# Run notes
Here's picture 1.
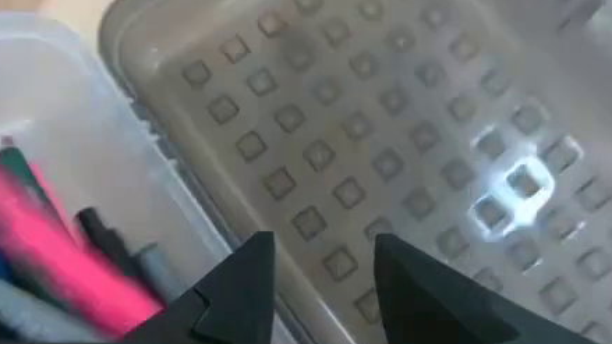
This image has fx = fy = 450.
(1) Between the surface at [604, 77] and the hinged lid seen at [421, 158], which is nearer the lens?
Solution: The hinged lid seen at [421, 158]
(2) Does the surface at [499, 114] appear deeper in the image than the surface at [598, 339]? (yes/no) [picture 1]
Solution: Yes
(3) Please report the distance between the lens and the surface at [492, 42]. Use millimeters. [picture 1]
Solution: Around 221 millimetres
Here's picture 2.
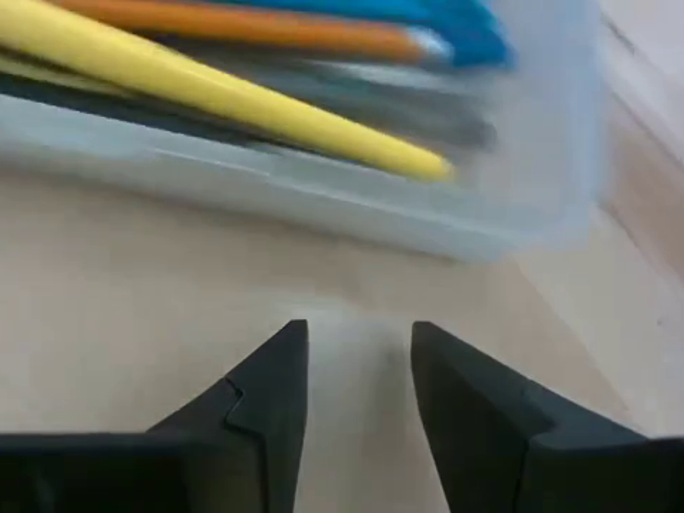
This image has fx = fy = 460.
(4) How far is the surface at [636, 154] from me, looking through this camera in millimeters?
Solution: Around 166 millimetres
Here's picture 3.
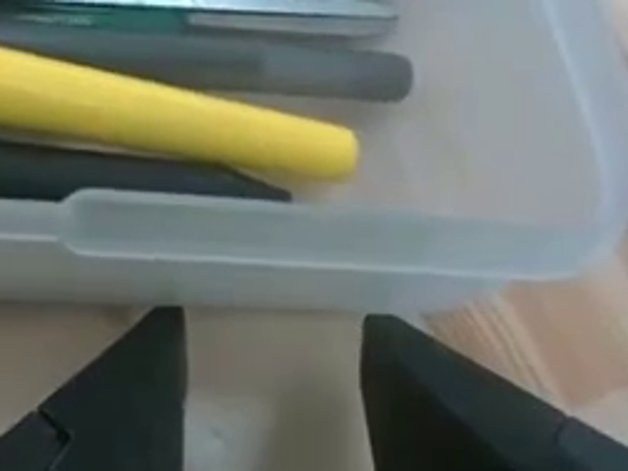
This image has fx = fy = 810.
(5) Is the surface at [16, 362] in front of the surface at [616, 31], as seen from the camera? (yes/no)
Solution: Yes
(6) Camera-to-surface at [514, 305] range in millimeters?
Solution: Around 136 millimetres
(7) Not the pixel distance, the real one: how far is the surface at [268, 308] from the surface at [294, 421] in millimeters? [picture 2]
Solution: Around 42 millimetres
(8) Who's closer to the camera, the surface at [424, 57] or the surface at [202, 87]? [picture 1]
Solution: The surface at [202, 87]
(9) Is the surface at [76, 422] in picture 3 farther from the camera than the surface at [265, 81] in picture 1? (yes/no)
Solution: No
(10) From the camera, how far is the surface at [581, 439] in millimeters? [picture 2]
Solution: Around 58 millimetres
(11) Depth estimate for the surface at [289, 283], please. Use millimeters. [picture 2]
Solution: Around 123 millimetres
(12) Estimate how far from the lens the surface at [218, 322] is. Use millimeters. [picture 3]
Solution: Around 115 millimetres
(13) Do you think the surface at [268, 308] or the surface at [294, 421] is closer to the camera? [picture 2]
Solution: The surface at [294, 421]
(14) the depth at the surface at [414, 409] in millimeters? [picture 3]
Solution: Around 88 millimetres
